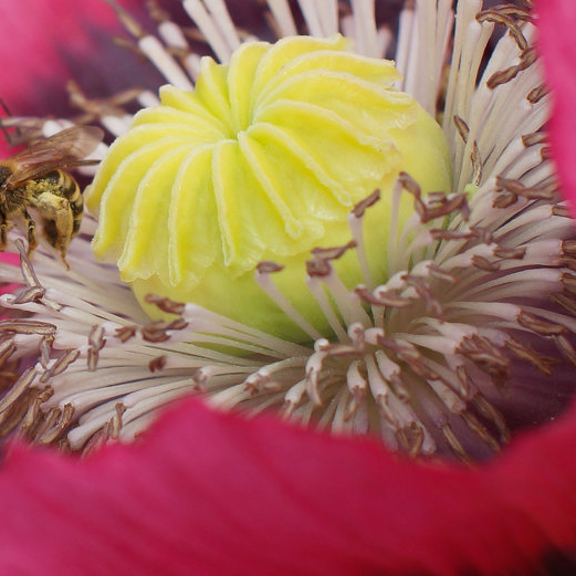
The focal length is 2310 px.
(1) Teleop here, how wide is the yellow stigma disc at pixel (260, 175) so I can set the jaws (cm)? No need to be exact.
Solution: Around 2 cm across.
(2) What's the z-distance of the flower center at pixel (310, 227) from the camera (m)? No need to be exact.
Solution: Approximately 0.13 m.
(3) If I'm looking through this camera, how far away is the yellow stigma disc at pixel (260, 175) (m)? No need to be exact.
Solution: The camera is 0.13 m from the yellow stigma disc at pixel (260, 175).
